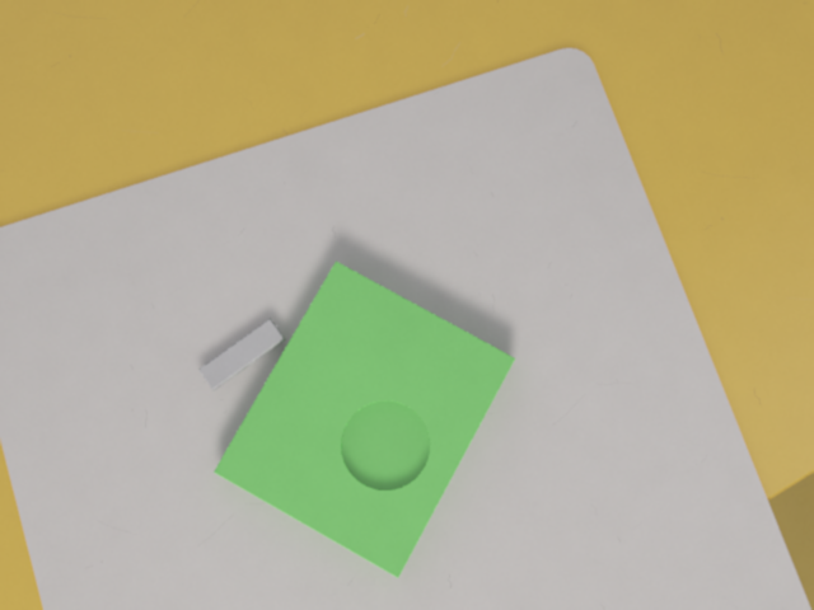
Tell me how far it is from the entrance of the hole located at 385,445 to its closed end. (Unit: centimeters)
0.4
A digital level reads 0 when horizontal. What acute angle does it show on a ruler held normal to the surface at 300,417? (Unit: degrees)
90
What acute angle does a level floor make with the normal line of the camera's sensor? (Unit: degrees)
80
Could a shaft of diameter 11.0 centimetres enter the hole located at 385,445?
no
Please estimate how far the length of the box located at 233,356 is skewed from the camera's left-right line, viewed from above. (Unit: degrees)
36
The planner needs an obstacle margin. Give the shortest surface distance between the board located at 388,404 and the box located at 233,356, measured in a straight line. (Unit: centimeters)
0.5
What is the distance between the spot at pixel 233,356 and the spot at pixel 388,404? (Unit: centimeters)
9.9
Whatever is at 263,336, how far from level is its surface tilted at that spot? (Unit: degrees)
0
